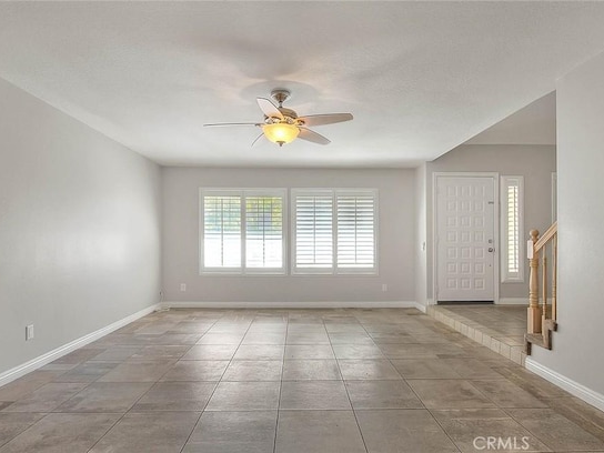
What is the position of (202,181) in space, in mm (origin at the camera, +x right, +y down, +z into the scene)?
(-1764, -799, 7045)

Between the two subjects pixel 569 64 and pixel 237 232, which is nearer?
pixel 569 64

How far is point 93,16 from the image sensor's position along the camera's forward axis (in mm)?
2310

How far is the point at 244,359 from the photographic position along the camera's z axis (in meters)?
3.98

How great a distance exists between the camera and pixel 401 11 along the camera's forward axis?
2229mm

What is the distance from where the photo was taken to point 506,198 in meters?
6.40

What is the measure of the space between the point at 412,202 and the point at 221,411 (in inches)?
208

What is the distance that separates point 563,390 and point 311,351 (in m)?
2.28

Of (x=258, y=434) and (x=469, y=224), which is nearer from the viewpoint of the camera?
(x=258, y=434)

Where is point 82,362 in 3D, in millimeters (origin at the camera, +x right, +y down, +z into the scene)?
(-2158, 1340, 3927)

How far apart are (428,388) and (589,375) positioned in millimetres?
1145

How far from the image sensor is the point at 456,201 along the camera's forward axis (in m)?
6.43

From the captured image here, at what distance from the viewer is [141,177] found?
616 centimetres

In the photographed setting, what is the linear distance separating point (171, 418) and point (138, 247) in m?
3.83

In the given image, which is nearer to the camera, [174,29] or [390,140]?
[174,29]

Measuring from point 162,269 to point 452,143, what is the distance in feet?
16.9

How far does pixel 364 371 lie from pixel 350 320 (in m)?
2.31

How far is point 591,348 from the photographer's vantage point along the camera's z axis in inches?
110

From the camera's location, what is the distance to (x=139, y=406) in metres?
2.87

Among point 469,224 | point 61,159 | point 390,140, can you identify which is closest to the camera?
point 61,159

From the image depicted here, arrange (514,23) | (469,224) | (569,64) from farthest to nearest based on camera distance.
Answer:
(469,224) → (569,64) → (514,23)

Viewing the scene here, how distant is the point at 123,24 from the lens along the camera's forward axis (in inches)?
94.4

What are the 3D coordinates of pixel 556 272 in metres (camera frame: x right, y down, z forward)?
(2.13, 0.38, 3.25)
